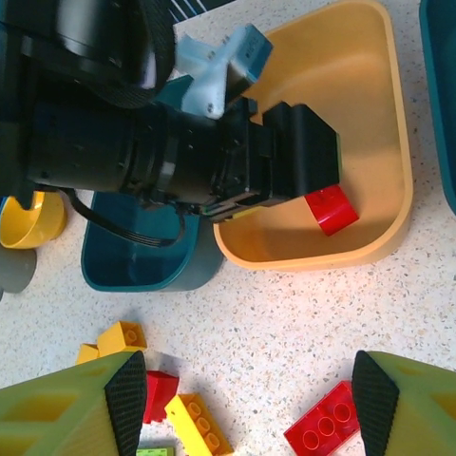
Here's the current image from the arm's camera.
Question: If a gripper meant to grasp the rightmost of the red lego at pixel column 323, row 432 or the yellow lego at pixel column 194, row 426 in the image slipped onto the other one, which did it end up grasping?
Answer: the yellow lego

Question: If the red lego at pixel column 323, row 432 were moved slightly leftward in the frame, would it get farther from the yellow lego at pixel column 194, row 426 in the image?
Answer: no

